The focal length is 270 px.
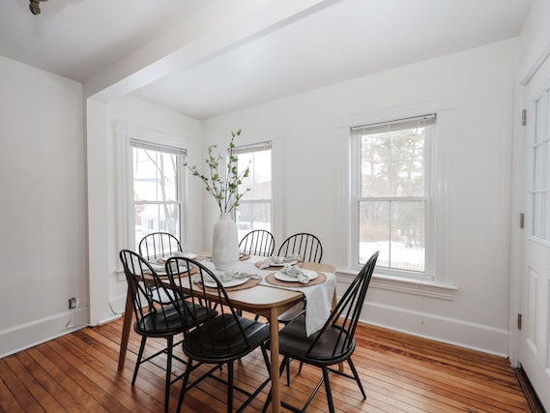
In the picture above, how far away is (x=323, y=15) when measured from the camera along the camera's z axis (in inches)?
73.3

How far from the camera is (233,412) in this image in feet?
5.42

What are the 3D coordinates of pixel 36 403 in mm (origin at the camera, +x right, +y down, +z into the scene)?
(-1530, 1268, 1807)

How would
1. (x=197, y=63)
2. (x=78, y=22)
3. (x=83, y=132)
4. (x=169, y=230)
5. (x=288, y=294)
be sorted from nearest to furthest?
(x=288, y=294), (x=78, y=22), (x=197, y=63), (x=83, y=132), (x=169, y=230)

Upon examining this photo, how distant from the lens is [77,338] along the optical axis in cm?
268

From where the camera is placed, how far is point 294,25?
1971mm

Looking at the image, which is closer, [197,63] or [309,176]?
[197,63]

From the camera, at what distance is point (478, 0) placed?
65.8 inches

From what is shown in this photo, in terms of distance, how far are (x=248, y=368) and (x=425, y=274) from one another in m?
1.80

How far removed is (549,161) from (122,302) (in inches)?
160

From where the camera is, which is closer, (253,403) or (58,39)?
(253,403)

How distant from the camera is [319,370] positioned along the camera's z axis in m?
2.02

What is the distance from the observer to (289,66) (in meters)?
2.55

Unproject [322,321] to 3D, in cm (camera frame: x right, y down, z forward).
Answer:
(29, 69, 161)

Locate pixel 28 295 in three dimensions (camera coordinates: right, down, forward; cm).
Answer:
(-226, 82, 259)

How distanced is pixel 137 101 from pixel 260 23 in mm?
2387

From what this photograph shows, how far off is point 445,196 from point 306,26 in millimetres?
1809

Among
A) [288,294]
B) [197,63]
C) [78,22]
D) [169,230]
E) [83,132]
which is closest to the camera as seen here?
[288,294]

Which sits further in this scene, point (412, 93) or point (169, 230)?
point (169, 230)

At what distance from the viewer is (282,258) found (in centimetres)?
230

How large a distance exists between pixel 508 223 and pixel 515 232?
13 cm

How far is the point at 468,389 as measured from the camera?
1764 mm

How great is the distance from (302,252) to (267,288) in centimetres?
156
